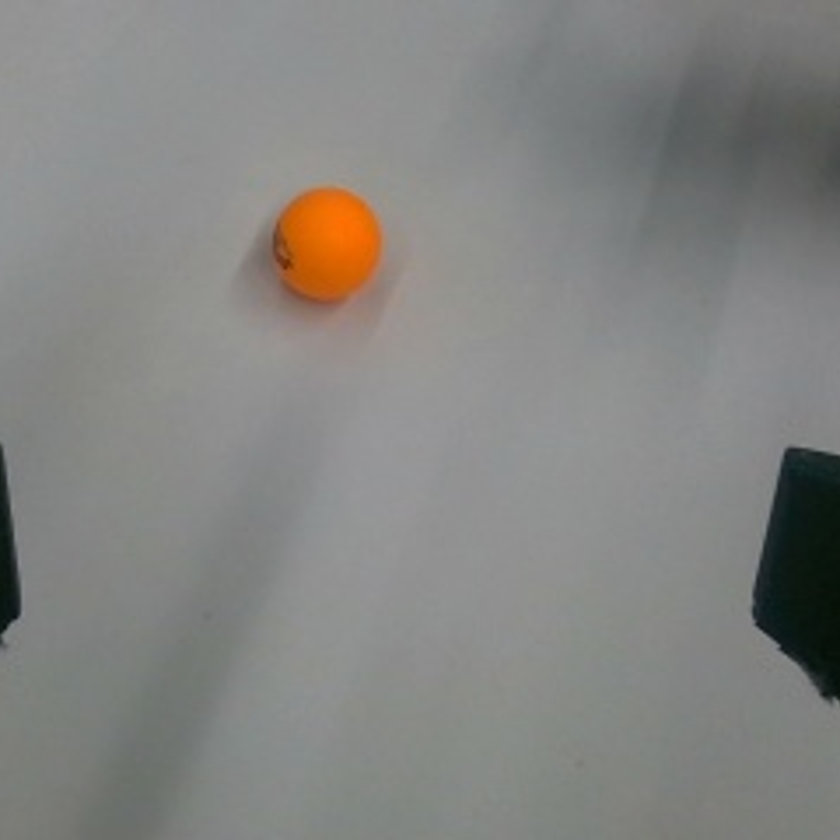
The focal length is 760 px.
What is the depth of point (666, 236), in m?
0.321
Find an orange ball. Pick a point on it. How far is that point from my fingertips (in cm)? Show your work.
Where the fingertips would meet: pixel (383, 470), depth ≈ 11.4 cm
Orange ball: pixel (327, 236), depth ≈ 26.7 cm
Forward = object depth - fingertip depth = 26.7 - 11.4 = 15.3 cm
Right of the fingertips ≈ -0.7 cm
Down from the fingertips ≈ -7.2 cm
Straight-line distance = √(forward² + right² + down²) = √(15.3² + (-0.7)² + (-7.2)²) = 16.9 cm
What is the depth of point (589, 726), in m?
0.244
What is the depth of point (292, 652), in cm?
24.8
